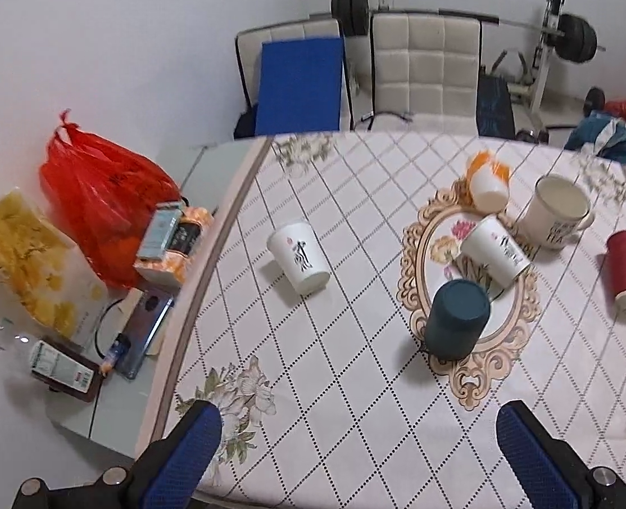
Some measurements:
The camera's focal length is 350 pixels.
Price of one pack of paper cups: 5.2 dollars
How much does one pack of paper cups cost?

One pack of paper cups costs 5.2 dollars.

The red bag seen at (102, 197) is how far from the camera in inches? Round it. Just the number.

20

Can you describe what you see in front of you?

I see a table with a diamond-patterned cloth holding several cups, with a cluttered side surface on the left and chairs and a barbell in the background.

Need depth of the white printed cup seen at (495, 253) from the camera. I need it in inches. Round it. Just the number.

16

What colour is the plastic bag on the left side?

The plastic bag is red.

The spot at pixel (570, 482): more than 1 inch from the lens or not?

Yep

how far away is the patterned tablecloth seen at (355, 427) from the camera in this shot
I need it in inches. Round it. Just the number.

15

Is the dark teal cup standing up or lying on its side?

Standing up, upside down

